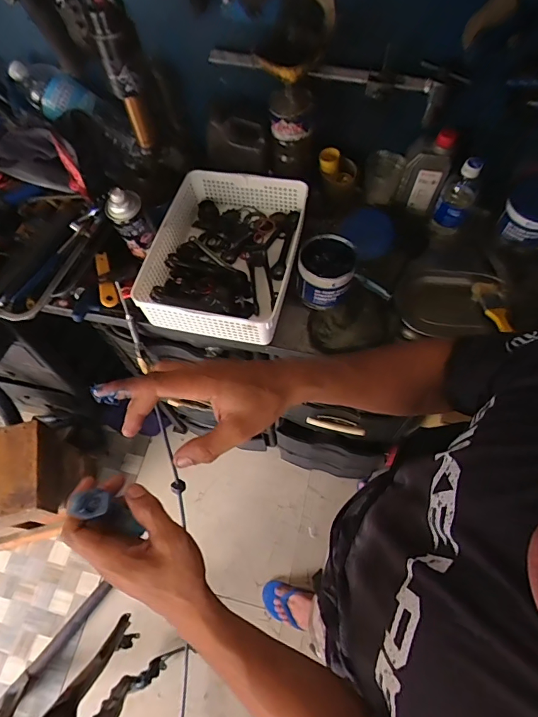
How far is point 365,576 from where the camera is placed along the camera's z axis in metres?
0.420

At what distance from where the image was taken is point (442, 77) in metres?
0.676

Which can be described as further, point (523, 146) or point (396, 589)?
point (523, 146)

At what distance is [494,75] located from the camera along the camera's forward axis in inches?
25.55

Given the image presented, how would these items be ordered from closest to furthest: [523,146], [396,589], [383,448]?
1. [396,589]
2. [523,146]
3. [383,448]

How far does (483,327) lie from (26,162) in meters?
0.891

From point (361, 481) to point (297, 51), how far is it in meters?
1.209

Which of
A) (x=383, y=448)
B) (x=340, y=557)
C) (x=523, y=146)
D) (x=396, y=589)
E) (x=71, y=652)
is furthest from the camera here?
(x=71, y=652)

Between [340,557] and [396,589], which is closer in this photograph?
[396,589]

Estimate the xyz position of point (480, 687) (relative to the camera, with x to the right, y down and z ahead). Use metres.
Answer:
(0.108, 0.169, 0.219)

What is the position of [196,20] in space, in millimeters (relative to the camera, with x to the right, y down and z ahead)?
(-116, -545, 690)

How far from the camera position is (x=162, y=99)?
837 millimetres

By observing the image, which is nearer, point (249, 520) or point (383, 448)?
point (383, 448)

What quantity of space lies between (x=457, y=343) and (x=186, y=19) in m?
0.676

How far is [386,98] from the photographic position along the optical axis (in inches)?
27.30

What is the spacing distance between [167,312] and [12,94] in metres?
0.624

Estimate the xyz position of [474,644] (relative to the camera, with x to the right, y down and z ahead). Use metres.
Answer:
(0.111, 0.154, 0.230)

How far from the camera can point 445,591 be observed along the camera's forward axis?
0.877 ft

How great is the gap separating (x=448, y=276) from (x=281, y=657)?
2.255ft

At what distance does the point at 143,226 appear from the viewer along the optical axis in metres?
0.747

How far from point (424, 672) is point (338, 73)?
0.800 metres

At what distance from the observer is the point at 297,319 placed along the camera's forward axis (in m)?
0.799

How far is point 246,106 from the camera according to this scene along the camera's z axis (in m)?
0.774
